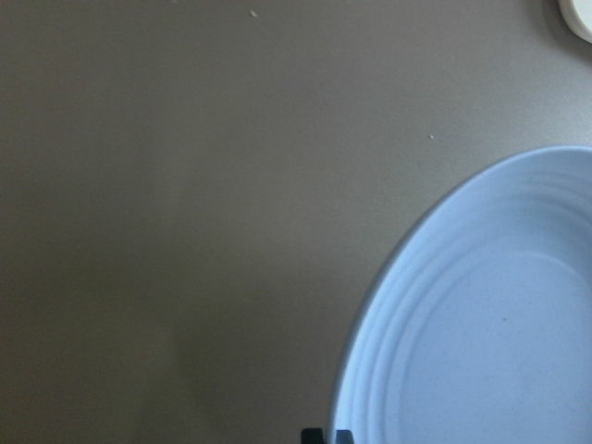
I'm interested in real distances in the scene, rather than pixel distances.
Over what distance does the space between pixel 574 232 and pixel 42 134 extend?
0.778ft

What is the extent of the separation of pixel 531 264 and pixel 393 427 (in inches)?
3.72

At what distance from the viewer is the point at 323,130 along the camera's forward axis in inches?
8.92

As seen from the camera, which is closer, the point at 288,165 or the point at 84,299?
the point at 84,299

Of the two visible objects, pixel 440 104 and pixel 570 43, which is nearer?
pixel 440 104

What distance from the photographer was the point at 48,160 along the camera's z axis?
18.3 centimetres

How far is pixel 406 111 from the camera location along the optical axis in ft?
0.800

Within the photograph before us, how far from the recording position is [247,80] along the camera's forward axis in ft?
0.701

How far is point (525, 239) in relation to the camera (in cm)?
19.0

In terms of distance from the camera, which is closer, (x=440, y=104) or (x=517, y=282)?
(x=517, y=282)

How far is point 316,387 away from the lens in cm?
21.8

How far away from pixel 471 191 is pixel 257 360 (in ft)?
0.410

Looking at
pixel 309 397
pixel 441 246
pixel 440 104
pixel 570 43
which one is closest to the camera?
pixel 441 246

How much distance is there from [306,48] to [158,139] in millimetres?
91

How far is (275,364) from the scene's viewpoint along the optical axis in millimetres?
212

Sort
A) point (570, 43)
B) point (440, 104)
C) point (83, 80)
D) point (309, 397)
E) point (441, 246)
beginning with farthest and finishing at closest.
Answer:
point (570, 43), point (440, 104), point (309, 397), point (83, 80), point (441, 246)

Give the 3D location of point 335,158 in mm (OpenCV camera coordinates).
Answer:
(21, -35, 228)

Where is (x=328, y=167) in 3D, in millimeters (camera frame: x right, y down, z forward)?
(17, -30, 227)

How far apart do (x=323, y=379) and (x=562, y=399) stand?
0.111m

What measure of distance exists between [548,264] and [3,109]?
0.247 metres

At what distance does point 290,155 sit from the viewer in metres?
0.220

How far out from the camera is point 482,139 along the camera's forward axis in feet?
0.855

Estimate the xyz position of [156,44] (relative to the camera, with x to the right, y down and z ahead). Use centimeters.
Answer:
(-6.5, -8.4, 20.0)
